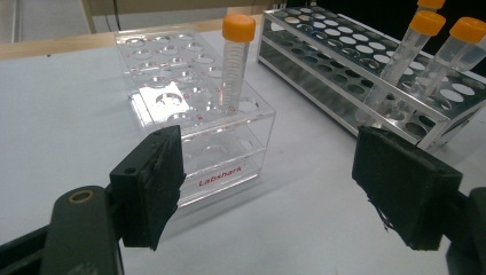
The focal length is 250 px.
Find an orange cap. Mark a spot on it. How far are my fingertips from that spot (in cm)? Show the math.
Where the fingertips would meet: at (265, 151), depth: about 11.2 cm
Orange cap: at (238, 23), depth: about 14.9 cm
Forward = object depth - fingertip depth = 14.9 - 11.2 = 3.7 cm
Right of the fingertips: about -1.2 cm
Down from the fingertips: about -7.5 cm
Distance = sqrt(forward^2 + right^2 + down^2) = sqrt(3.7^2 + (-1.2)^2 + (-7.5)^2) = 8.4 cm
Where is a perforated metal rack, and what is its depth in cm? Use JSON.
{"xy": [313, 34], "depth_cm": 28.0}
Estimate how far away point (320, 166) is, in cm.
23.6
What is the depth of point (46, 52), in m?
0.364
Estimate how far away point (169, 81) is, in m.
0.188
